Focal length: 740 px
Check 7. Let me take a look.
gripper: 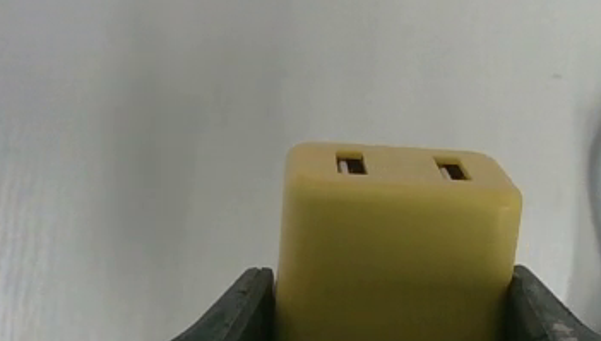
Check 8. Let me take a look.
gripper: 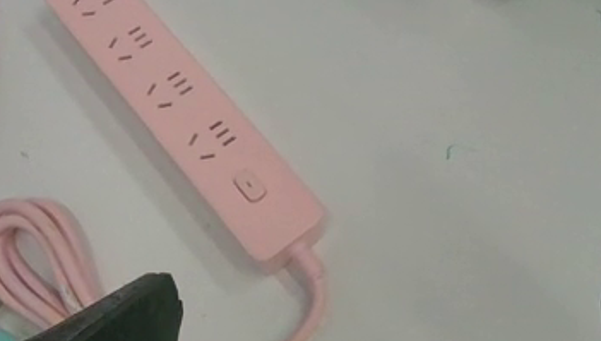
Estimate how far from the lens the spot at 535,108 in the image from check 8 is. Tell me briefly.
That's 0.422 metres.
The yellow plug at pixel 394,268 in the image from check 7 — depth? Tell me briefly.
I'd estimate 0.119 metres.
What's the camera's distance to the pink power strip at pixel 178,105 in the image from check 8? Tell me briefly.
I'd say 0.419 metres.
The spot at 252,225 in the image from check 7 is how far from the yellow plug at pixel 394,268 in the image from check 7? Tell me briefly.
roughly 0.093 metres
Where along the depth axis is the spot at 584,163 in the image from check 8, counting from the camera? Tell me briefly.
0.402 metres or so.
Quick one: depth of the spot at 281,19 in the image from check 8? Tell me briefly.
Close to 0.473 metres.
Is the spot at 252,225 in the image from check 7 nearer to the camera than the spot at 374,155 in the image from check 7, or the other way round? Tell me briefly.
The spot at 374,155 in the image from check 7, it seems.
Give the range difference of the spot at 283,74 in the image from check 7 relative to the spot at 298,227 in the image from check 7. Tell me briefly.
Depth difference is 0.091 metres.
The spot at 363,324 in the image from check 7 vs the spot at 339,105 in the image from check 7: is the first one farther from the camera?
no
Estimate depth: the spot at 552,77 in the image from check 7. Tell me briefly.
It's roughly 0.234 metres from the lens.
